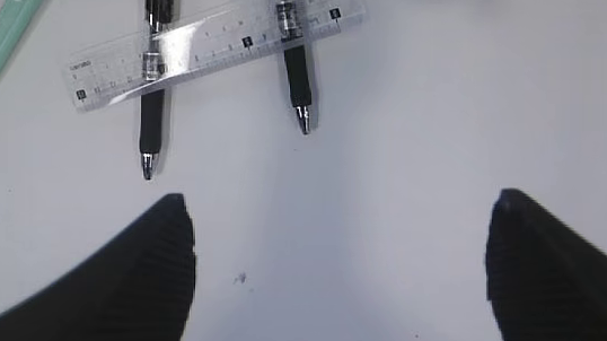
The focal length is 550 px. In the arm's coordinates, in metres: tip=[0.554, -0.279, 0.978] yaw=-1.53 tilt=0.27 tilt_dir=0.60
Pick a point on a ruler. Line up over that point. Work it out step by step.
Ruler: at (228, 36)
Where the gripper would land: (378, 71)
Error right in the picture ≈ -0.081 m
Error up in the picture ≈ 0.019 m
Picture right, in the arm's axes = (cos(yaw), sin(yaw)) = (cos(-1.53), sin(-1.53)) = (0.041, -0.999)
Picture up, in the arm's axes = (-sin(yaw), cos(yaw)) = (0.999, 0.041)
Move = error right × picture right + error up × picture up = -0.081 × (0.041, -0.999) + 0.019 × (0.999, 0.041) = (0.016, 0.082) m
Target = tip + move = (0.554, -0.279) + (0.016, 0.082) = (0.570, -0.197) m
Distance to move = √(0.016² + 0.082²) = 0.084 m
Lined up already (within 0.02 m)? 0.084 ≥ 0.02, so no
